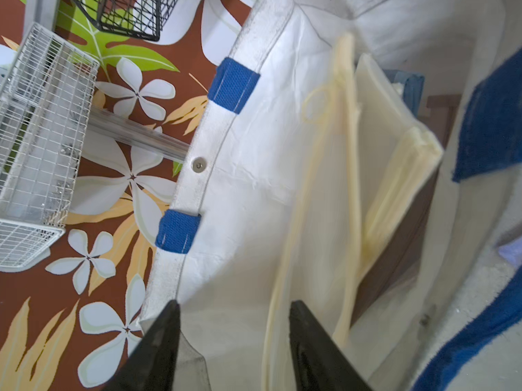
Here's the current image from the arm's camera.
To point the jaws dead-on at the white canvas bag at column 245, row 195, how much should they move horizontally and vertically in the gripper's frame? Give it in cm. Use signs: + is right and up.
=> [+1.2, -4.0]
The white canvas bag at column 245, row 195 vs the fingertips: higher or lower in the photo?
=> higher
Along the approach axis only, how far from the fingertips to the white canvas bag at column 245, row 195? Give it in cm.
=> 16.4
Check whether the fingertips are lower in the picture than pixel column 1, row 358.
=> no
